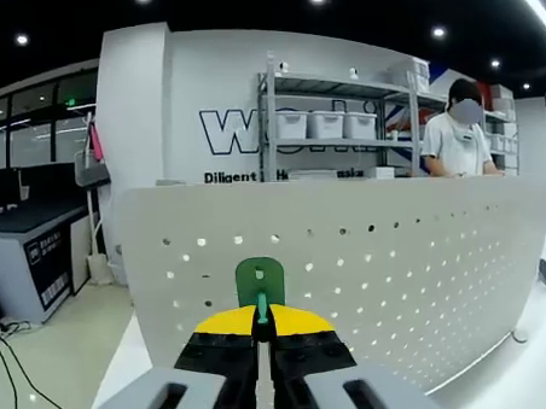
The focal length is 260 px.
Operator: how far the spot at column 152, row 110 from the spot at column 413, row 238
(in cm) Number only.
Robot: 237.6
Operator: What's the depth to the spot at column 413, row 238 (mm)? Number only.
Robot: 204
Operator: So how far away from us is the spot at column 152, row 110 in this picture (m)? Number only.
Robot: 2.038
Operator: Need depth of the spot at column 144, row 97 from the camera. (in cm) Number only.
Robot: 199.6
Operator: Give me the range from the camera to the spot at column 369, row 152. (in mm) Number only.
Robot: 2804
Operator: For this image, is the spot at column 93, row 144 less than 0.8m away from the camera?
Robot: No.
